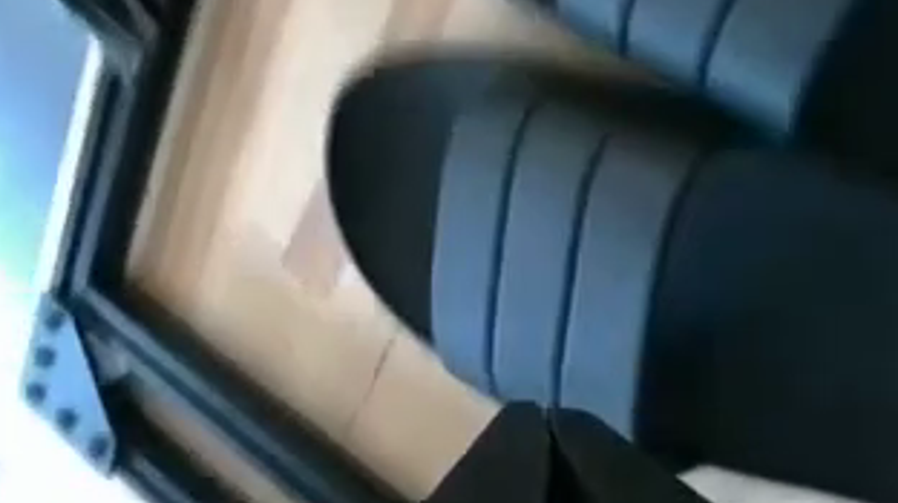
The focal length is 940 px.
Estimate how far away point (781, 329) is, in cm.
21.9
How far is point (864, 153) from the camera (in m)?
0.230
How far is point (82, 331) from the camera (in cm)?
38.7
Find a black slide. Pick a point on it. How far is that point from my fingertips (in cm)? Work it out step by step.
Where the fingertips would meet: pixel (560, 452), depth ≈ 11.0 cm
Black slide: pixel (841, 340), depth ≈ 22.0 cm
Forward = object depth - fingertip depth = 22.0 - 11.0 = 11.0 cm
Right of the fingertips ≈ 7.7 cm
Down from the fingertips ≈ -0.7 cm
Straight-line distance = √(forward² + right² + down²) = √(11.0² + 7.7² + (-0.7)²) = 13.4 cm
